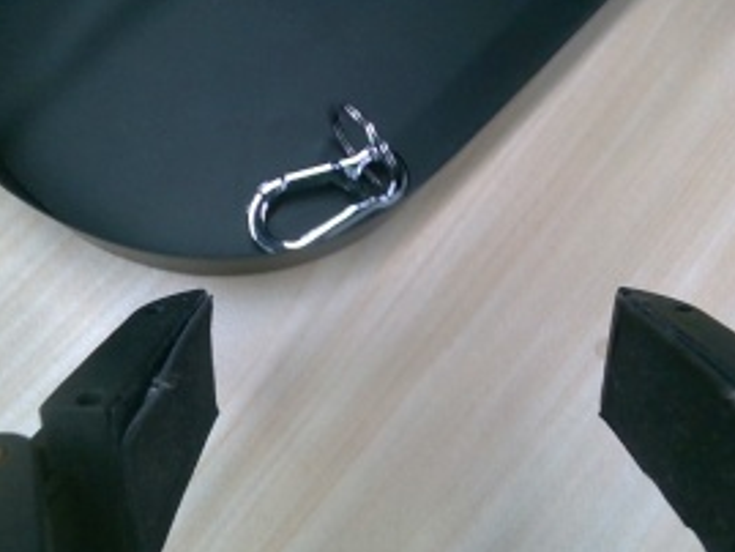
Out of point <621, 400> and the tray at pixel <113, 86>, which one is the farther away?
tray at pixel <113, 86>
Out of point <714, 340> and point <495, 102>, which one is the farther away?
point <495, 102>
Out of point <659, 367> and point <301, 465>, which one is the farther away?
point <301, 465>
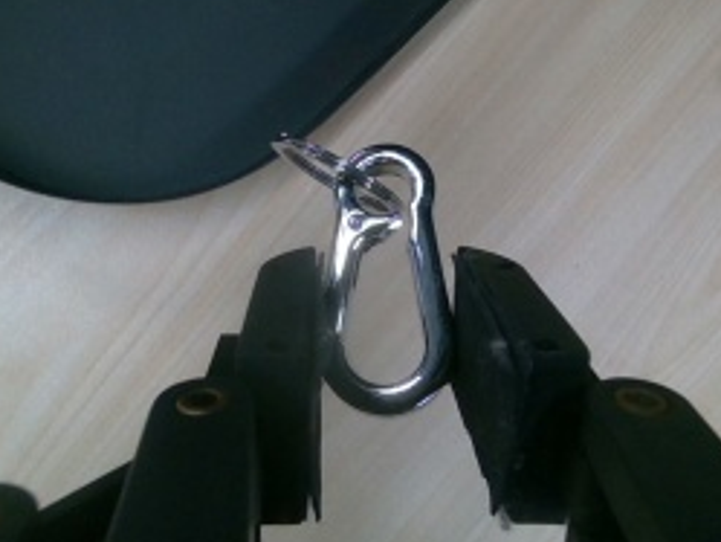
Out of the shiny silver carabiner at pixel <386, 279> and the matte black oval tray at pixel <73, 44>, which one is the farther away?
shiny silver carabiner
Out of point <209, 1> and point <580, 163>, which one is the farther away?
point <580, 163>
